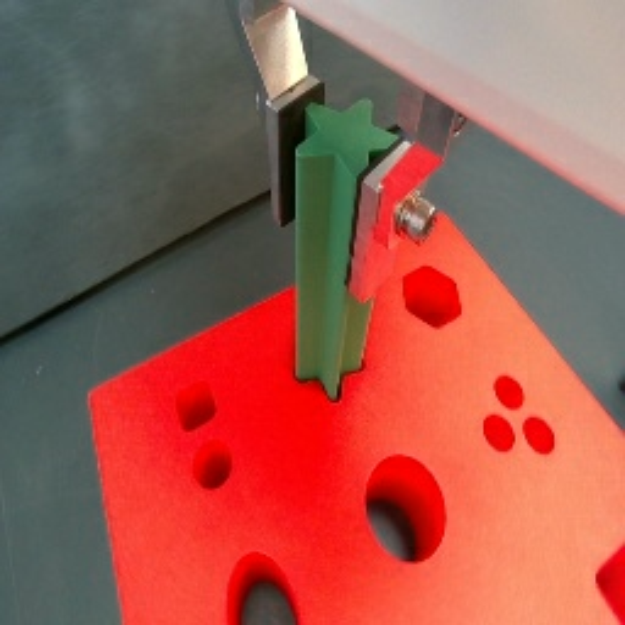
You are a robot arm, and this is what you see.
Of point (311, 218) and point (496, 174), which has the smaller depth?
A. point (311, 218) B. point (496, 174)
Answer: A
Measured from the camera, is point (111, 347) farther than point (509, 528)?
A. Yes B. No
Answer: A
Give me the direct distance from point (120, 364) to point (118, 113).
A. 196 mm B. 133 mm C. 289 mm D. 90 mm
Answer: B
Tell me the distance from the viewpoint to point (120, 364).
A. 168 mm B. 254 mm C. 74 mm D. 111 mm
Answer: B
